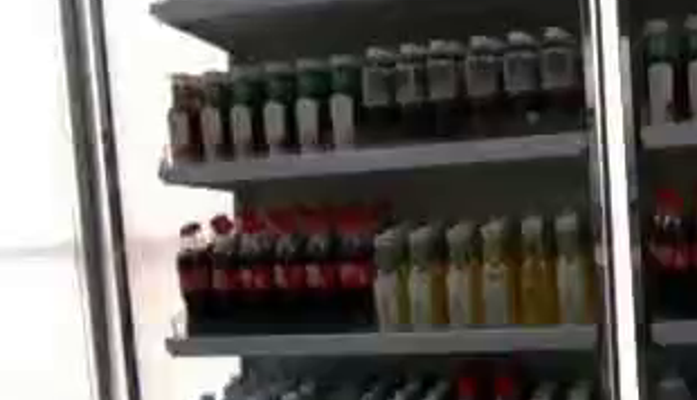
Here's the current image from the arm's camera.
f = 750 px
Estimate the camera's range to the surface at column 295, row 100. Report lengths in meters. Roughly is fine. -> Somewhere near 1.59 meters.
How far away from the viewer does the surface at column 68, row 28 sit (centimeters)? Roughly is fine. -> Close to 247 centimeters.
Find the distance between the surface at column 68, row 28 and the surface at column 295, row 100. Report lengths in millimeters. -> I get 1179 millimeters.
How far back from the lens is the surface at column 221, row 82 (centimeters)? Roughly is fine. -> Its depth is about 165 centimeters.
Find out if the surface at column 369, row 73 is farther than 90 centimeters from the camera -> yes
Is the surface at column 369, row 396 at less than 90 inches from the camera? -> yes
